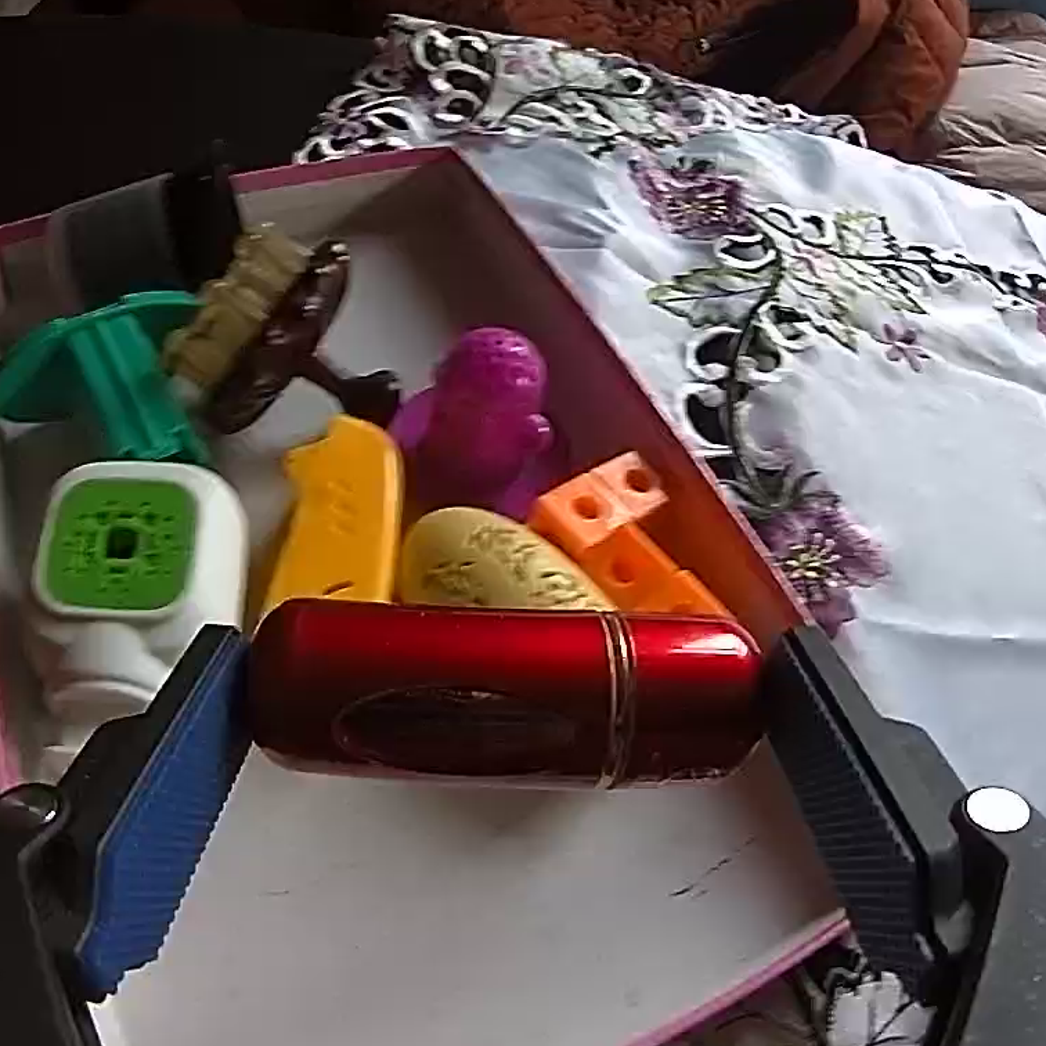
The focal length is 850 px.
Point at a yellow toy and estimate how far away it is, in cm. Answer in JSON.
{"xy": [332, 516], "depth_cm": 20.9}
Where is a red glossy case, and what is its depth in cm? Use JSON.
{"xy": [508, 692], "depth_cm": 10.4}
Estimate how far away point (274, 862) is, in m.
0.169
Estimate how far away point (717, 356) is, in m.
0.326
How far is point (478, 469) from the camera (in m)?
0.243
